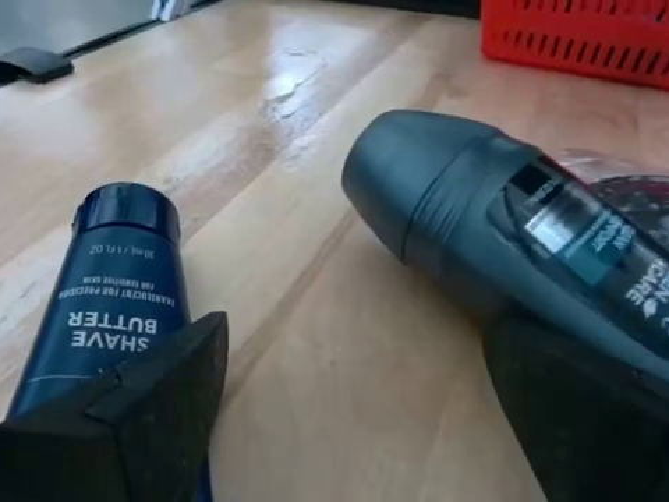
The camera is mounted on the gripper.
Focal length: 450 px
Question: Tell me the distance from the viewpoint to the spot at pixel <608, 222>. Answer in a sentence.
Answer: The camera sees the spot at pixel <608, 222> at a depth of 0.11 meters.

Question: Tell me the distance from the viewpoint to the spot at pixel <615, 396>. Answer in a sentence.
Answer: The camera sees the spot at pixel <615, 396> at a depth of 0.07 meters.

Question: Tell me the distance from the viewpoint to the spot at pixel <453, 152>. Answer in a sentence.
Answer: The camera sees the spot at pixel <453, 152> at a depth of 0.13 meters.

Question: Tell me the distance from the viewpoint to the spot at pixel <160, 386>. Answer in a sentence.
Answer: The camera sees the spot at pixel <160, 386> at a depth of 0.07 meters.

Question: Tell me the distance from the viewpoint to the spot at pixel <583, 477>. Answer in a sentence.
Answer: The camera sees the spot at pixel <583, 477> at a depth of 0.08 meters.

Question: Tell me the distance from the viewpoint to the spot at pixel <84, 239>. Answer in a sentence.
Answer: The camera sees the spot at pixel <84, 239> at a depth of 0.12 meters.

